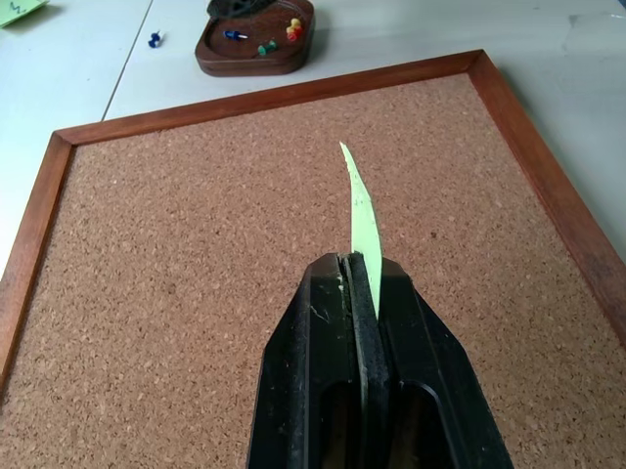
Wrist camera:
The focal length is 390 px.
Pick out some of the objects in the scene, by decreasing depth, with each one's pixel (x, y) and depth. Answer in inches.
1. blue push pin: [156, 40], 12.2 in
2. green push pin: [271, 46], 10.7 in
3. brown wooden tray: [215, 55], 10.7 in
4. cork board: [170, 260], 7.8 in

